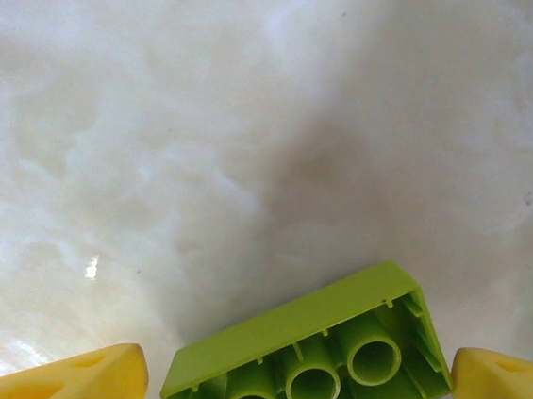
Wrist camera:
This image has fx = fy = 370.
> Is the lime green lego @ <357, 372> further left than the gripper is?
No.
